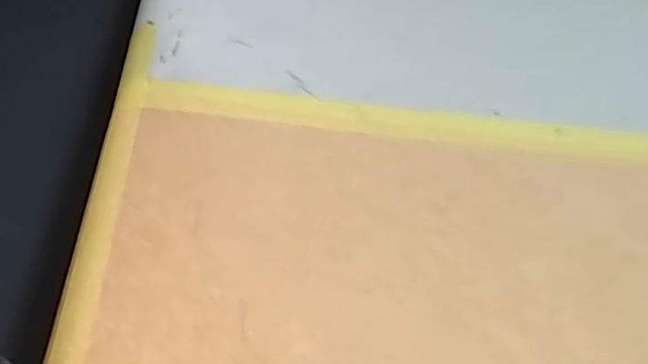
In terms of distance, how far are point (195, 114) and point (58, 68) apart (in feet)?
5.95

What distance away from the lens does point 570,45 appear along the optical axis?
0.65 m

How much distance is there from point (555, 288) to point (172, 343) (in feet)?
0.53

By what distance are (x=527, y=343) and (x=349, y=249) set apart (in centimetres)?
7.4

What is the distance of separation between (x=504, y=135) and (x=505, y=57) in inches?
12.69

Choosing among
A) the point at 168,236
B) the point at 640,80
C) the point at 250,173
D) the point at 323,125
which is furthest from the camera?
the point at 640,80

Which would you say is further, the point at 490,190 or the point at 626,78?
the point at 626,78

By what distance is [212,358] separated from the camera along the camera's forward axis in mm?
254

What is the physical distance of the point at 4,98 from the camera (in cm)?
197.5

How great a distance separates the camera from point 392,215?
32.7 centimetres

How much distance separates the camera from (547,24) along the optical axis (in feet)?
2.09

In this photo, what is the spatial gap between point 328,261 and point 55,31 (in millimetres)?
1881

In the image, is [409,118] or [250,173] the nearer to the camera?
[250,173]

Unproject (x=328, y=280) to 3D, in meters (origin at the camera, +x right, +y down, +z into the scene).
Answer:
(0.000, 0.040, 0.293)

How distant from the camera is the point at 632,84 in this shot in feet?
2.17

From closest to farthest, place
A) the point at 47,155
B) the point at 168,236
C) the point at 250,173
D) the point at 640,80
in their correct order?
1. the point at 168,236
2. the point at 250,173
3. the point at 640,80
4. the point at 47,155

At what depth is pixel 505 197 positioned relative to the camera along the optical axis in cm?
34.8

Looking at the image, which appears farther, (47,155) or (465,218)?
(47,155)

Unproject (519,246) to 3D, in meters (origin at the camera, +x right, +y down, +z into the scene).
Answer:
(0.080, 0.027, 0.330)

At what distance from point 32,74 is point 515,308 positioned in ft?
6.41

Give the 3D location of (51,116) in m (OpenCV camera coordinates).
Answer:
(-0.838, -0.201, 2.014)

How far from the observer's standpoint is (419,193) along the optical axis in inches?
13.45

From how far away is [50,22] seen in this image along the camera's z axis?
192.4 cm
